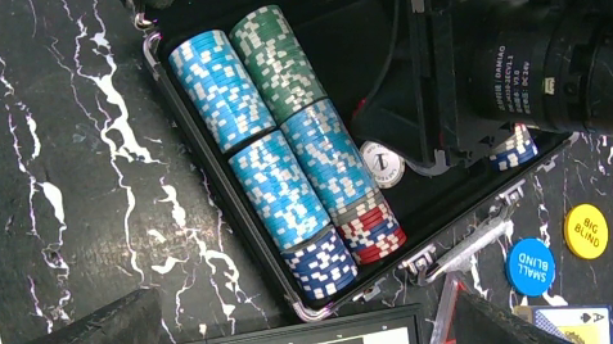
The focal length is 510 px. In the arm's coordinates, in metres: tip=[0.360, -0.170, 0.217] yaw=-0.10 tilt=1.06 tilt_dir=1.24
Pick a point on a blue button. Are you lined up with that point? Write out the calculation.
Blue button: at (530, 263)
Where the gripper would land if lowered straight down: (195, 310)
Error right in the image ≈ 0.280 m
Error up in the image ≈ 0.042 m
Image right, in the arm's axes = (cos(yaw), sin(yaw)) = (cos(-0.10), sin(-0.10)) = (0.995, -0.100)
Image up, in the arm's axes = (-sin(yaw), cos(yaw)) = (0.100, 0.995)
Move = error right × image right + error up × image up = 0.280 × (0.995, -0.100) + 0.042 × (0.100, 0.995) = (0.283, 0.014) m
Goal = tip + move = (0.360, -0.170) + (0.283, 0.014) = (0.643, -0.156) m
Distance to move = √(0.283² + 0.014²) = 0.283 m
Lined up (within 0.02 m)? 0.283 ≥ 0.02, so no
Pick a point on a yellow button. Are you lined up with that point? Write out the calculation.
Yellow button: at (586, 229)
Where the gripper would land if lowered straight down: (195, 310)
Error right in the image ≈ 0.349 m
Error up in the image ≈ 0.076 m
Image right, in the arm's axes = (cos(yaw), sin(yaw)) = (cos(-0.10), sin(-0.10)) = (0.995, -0.100)
Image up, in the arm's axes = (-sin(yaw), cos(yaw)) = (0.100, 0.995)
Move = error right × image right + error up × image up = 0.349 × (0.995, -0.100) + 0.076 × (0.100, 0.995) = (0.355, 0.041) m
Goal = tip + move = (0.360, -0.170) + (0.355, 0.041) = (0.715, -0.129) m
Distance to move = √(0.355² + 0.041²) = 0.357 m
Lined up (within 0.02 m)? 0.357 ≥ 0.02, so no
